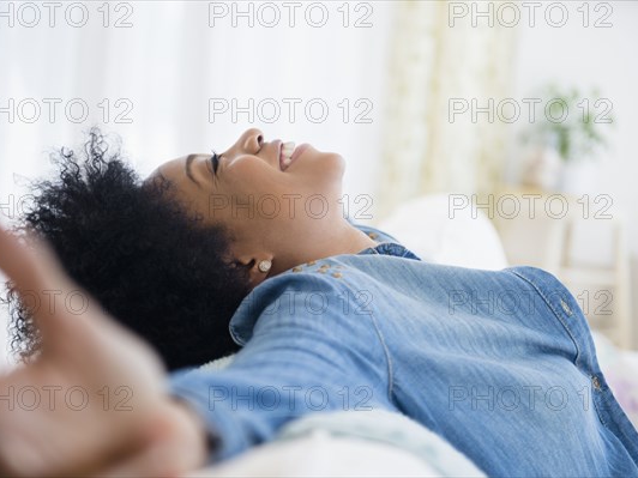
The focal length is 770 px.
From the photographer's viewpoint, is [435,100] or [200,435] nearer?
[200,435]

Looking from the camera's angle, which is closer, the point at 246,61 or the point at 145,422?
the point at 145,422

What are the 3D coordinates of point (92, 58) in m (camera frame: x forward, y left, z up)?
(2.69, 0.79, 0.63)

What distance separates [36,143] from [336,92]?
149cm

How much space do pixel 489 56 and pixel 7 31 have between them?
2.37 m

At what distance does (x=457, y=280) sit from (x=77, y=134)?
1957mm

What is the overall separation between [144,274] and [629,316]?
3.18 metres

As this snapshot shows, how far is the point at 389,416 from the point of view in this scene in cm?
63

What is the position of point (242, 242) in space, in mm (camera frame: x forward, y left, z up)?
(1116, 110, -5)

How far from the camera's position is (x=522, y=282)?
3.46 ft

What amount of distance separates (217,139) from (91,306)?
231 cm

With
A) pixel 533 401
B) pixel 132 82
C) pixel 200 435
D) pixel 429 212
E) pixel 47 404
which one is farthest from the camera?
pixel 132 82

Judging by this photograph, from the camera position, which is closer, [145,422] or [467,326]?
[145,422]

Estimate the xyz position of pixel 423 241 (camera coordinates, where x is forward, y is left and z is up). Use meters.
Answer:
(1.66, -0.23, -0.01)

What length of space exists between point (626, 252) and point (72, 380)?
3.95 metres

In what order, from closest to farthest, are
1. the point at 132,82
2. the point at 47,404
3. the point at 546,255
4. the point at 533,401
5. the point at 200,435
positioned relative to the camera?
the point at 47,404 → the point at 200,435 → the point at 533,401 → the point at 132,82 → the point at 546,255

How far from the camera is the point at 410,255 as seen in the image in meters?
1.22

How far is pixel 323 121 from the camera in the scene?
3.48 metres

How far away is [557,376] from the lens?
37.5 inches

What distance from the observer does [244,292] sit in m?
1.04

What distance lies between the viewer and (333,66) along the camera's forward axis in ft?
11.6

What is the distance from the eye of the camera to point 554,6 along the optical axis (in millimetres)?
3922

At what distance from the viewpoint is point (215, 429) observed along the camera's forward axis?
0.48 meters
